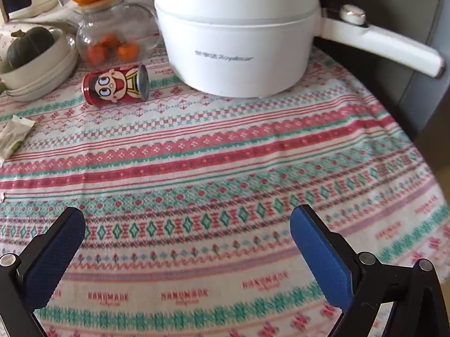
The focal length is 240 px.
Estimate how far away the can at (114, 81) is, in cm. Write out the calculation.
Real size: about 4.6 cm
Opposite edges: (113, 68), (117, 102)
Size in pixels = sqrt((117 - 113)^2 + (102 - 68)^2) = 34 px
Distance from the camera = focal length * real size / size in pixels = 240 * 4.6 / 34 = 32.5 cm
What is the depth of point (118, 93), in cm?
31.3
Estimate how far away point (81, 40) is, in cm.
37.1
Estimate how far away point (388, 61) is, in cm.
33.4
